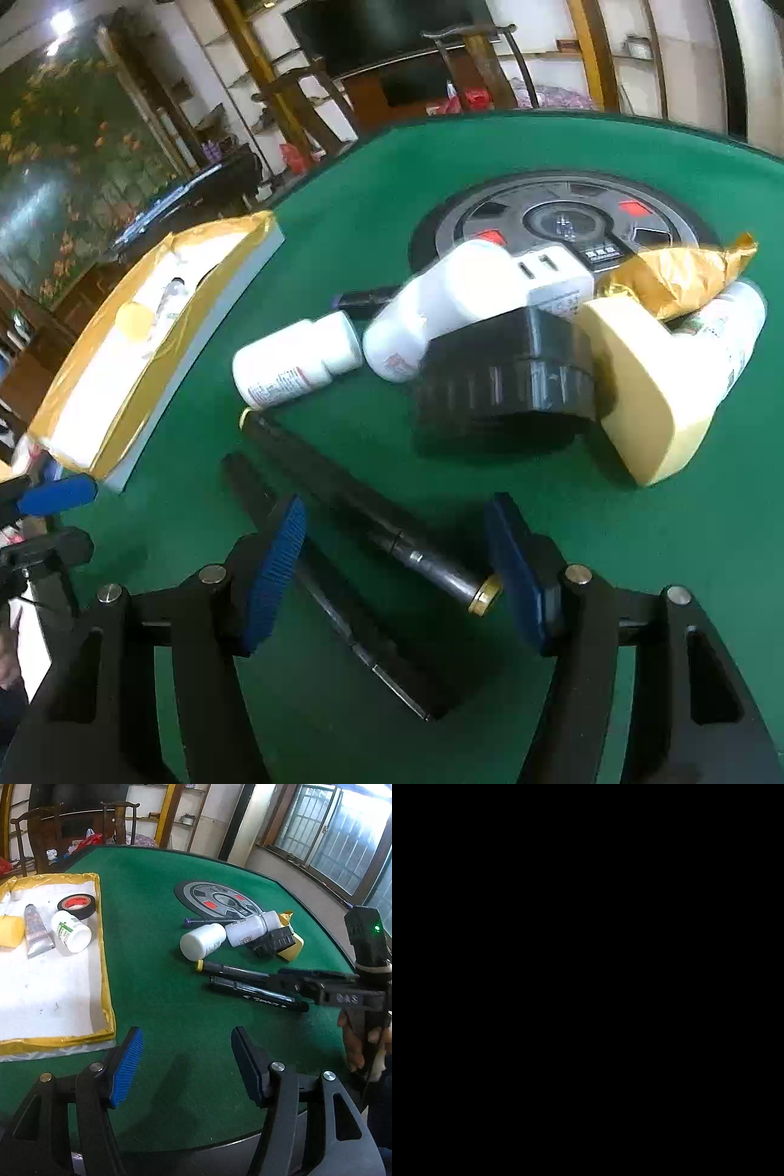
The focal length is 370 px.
1. For this image, is the camera closer to the gold wrapper seen at (683, 272) or not, when compared with the surface at (261, 502)?
Yep
2. What's farther from the viewpoint: the gold-tipped pen seen at (364, 513) or the black cap seen at (503, 379)? Tell me briefly.
Probably the gold-tipped pen.
3. Of the two, the surface at (121, 369) and the surface at (576, 535), which one is farther back? Tell me briefly.
That would be the surface at (121, 369).
4. How much distance separates the camera from the surface at (138, 211)? Tell me briefly.
85.6 inches from the camera.
